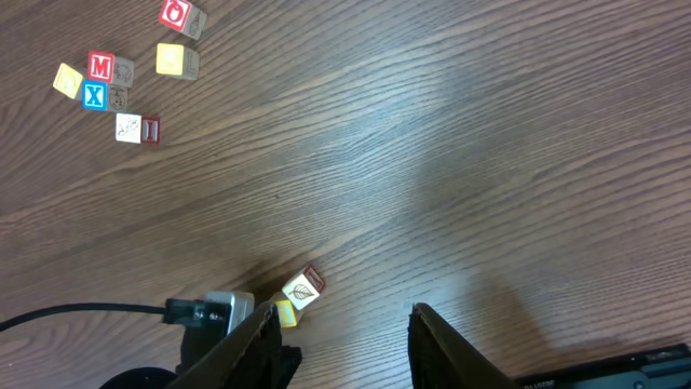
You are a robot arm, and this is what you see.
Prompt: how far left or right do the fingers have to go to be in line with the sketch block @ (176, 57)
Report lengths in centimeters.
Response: 17.3 cm left, approximately.

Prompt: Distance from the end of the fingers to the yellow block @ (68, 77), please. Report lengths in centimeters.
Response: That's about 44.8 cm.

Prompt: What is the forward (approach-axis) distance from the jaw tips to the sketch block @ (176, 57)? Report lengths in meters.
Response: It's 0.310 m.

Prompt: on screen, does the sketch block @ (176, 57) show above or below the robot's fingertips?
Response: In the picture, the sketch block @ (176, 57) is above the robot's fingertips.

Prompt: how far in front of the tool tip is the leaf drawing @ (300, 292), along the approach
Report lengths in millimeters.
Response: Around 219 mm to go.

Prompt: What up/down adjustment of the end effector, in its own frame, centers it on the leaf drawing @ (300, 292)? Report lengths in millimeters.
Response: Go 176 mm down.

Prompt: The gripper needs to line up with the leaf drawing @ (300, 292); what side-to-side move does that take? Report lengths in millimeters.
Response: 45 mm left or so.

